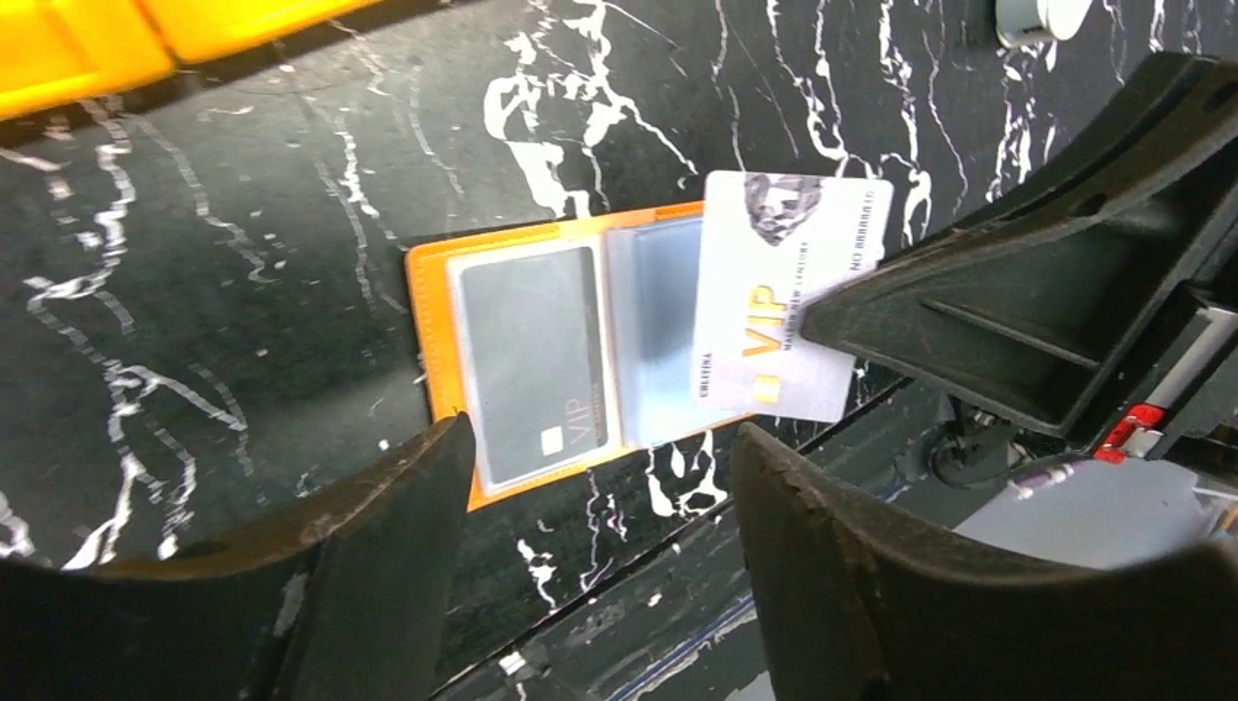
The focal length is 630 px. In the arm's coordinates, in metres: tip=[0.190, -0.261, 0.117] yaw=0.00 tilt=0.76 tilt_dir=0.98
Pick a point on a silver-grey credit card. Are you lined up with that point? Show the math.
Silver-grey credit card: pixel (526, 298)
Where the gripper would land if lowered vertically: (479, 345)
Offset right in the image ~ 0.019 m
Offset up in the image ~ 0.016 m
Image right, in the arm's axes = (cos(yaw), sin(yaw)) = (cos(0.00), sin(0.00)) = (1.000, 0.000)
Image up, in the arm's axes = (-sin(yaw), cos(yaw)) = (0.000, 1.000)
Move = offset right * image right + offset up * image up = 0.019 * (1.000, 0.000) + 0.016 * (0.000, 1.000) = (0.019, 0.016) m
Target = tip + move = (0.190, -0.261) + (0.019, 0.016) = (0.209, -0.245) m
Distance to move = sqrt(0.019**2 + 0.016**2) = 0.025 m
Lined up (within 0.02 m)? 0.025 >= 0.02, so no
